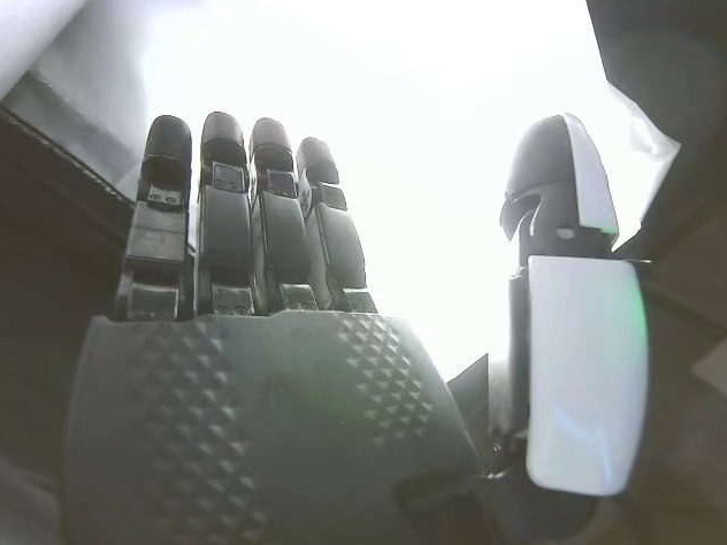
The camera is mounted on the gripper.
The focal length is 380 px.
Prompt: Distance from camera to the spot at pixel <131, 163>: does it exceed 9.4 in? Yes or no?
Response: yes

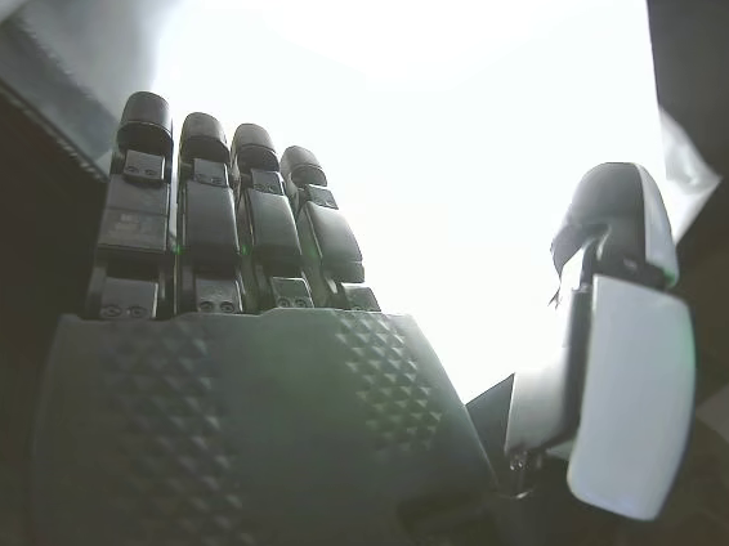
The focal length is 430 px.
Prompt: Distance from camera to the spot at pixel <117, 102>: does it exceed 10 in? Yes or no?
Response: yes

